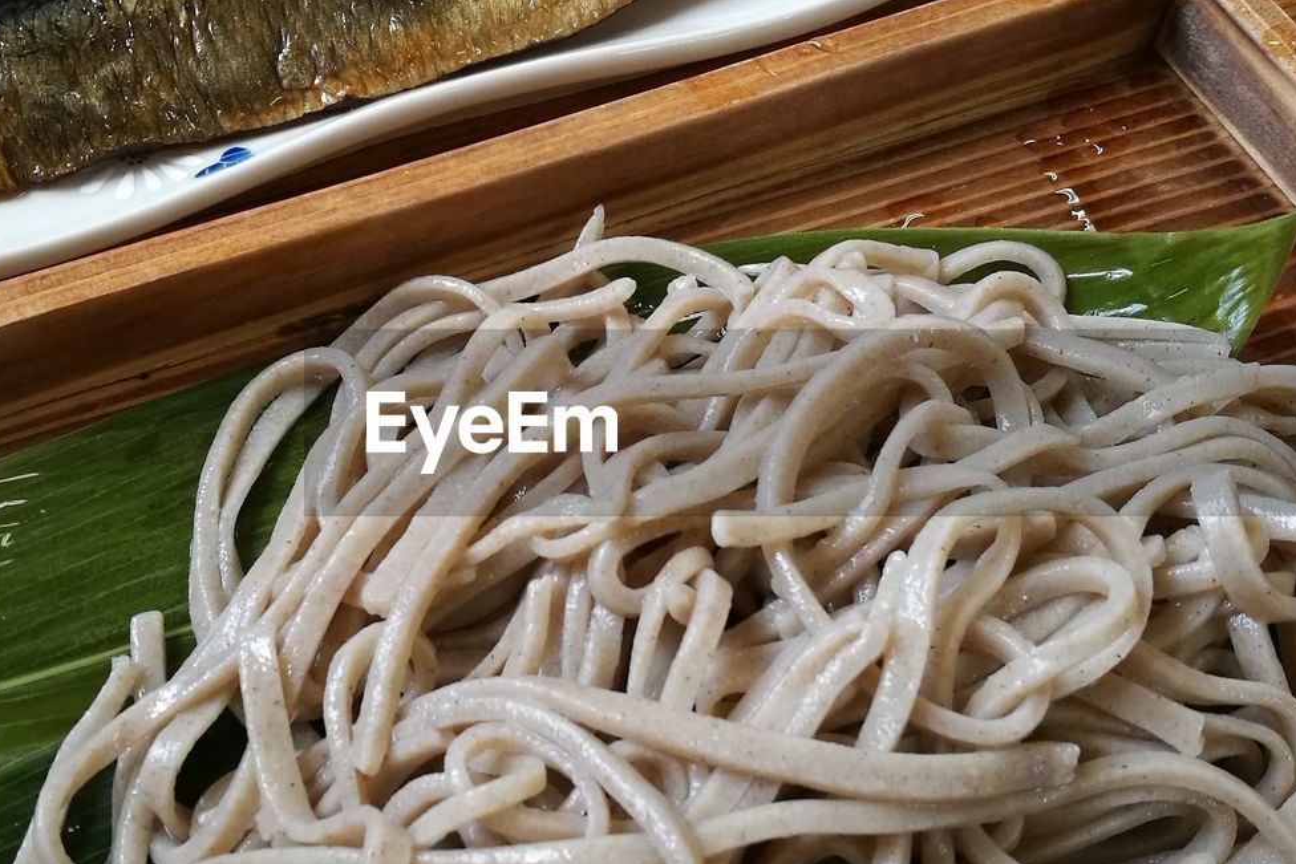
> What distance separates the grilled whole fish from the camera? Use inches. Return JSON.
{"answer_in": 12.8}
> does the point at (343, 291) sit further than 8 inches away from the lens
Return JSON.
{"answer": true}
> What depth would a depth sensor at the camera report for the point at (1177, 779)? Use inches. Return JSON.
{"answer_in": 9.3}
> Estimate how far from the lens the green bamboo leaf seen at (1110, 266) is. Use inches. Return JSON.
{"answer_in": 11.6}
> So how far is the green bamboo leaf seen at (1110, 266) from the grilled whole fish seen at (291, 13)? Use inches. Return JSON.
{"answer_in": 5.3}
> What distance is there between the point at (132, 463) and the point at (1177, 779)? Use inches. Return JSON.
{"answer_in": 5.6}
